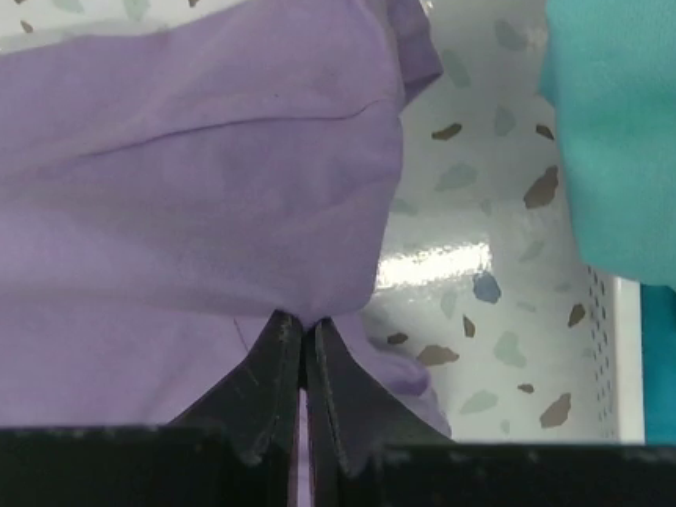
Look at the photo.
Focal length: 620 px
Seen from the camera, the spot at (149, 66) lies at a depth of 10.6 inches.
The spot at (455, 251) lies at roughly 11.9 inches from the camera.
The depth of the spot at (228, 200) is 10.0 inches.
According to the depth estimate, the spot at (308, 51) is 9.7 inches from the camera.
